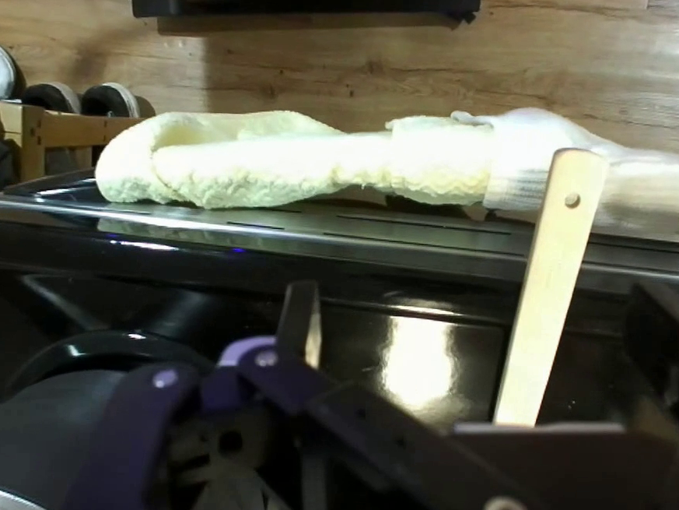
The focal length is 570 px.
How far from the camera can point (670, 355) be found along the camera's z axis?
0.13 metres

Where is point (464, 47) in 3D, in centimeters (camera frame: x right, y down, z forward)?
(25.2, -41.6, 113.0)

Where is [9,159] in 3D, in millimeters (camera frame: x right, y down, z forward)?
(-451, -132, 806)

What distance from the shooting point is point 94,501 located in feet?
0.27

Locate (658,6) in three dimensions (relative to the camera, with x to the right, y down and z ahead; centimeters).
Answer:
(60.8, -47.4, 105.3)

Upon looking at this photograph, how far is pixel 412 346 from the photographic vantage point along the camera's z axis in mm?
322

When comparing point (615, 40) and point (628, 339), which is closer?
point (628, 339)

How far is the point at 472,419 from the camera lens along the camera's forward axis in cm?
32.7

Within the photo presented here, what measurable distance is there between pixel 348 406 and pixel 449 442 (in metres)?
0.02

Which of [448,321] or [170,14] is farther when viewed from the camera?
[170,14]

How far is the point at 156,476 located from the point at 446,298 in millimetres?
242

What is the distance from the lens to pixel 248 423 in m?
0.12

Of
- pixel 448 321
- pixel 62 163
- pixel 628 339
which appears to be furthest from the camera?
pixel 62 163

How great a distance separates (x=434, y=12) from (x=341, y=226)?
841mm

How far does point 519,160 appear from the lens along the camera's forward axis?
341 mm

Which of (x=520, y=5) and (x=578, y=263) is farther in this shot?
(x=520, y=5)

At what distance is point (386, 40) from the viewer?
1155mm

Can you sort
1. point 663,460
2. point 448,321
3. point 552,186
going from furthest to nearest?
point 448,321
point 552,186
point 663,460

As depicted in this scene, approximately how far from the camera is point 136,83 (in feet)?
4.18

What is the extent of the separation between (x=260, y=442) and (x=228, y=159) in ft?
0.94

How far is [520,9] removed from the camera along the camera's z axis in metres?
1.10

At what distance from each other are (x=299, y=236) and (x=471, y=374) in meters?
0.13

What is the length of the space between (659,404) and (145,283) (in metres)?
0.30
